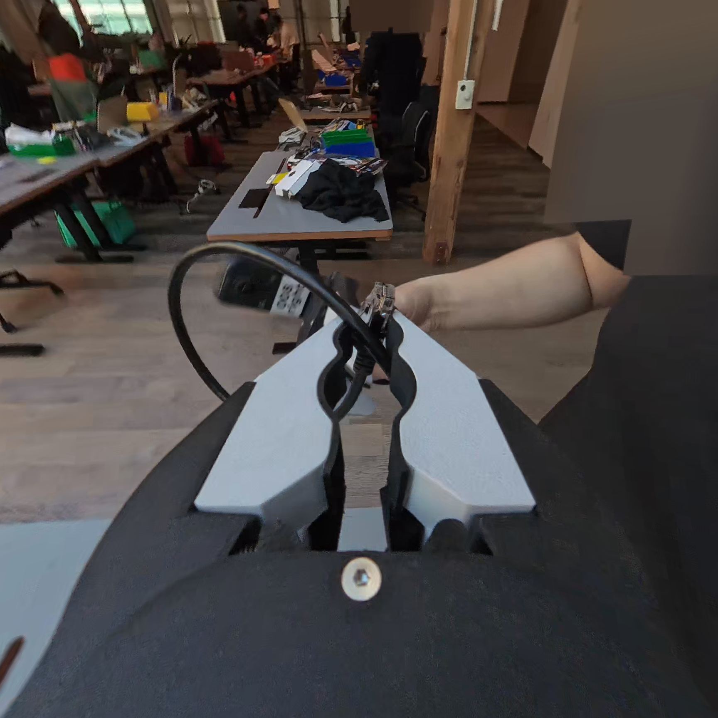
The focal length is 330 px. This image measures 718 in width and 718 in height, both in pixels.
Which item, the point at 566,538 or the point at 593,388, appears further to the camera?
the point at 593,388

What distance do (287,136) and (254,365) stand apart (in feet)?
6.452

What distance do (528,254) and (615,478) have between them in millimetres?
218

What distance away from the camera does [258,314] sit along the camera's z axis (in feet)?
7.151

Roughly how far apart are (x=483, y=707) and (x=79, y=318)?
2816 millimetres

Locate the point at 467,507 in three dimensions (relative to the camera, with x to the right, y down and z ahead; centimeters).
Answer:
(2.1, 2.8, 6.4)

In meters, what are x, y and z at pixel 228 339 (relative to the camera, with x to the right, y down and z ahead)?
(-0.771, -0.121, 2.024)

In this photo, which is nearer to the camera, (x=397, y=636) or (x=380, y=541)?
(x=397, y=636)

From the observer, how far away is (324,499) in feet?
0.246

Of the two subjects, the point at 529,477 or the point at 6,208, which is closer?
the point at 529,477

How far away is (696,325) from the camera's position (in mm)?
192

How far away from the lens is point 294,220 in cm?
141.1

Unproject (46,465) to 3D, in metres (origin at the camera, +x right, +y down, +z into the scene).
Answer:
(-1.319, 0.446, 1.496)

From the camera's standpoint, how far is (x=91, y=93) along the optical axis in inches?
125.22

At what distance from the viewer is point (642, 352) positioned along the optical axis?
22.4 cm

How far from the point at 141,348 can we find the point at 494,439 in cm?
230.3

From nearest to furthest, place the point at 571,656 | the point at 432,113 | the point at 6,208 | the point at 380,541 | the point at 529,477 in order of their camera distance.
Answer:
the point at 571,656 < the point at 529,477 < the point at 380,541 < the point at 6,208 < the point at 432,113

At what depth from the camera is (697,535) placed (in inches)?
7.45

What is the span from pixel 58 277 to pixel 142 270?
0.568 meters

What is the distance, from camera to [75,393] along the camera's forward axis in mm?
1767

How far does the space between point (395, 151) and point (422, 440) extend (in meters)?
3.255

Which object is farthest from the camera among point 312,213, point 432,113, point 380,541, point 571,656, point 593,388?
point 432,113

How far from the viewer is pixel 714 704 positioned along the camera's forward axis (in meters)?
0.181
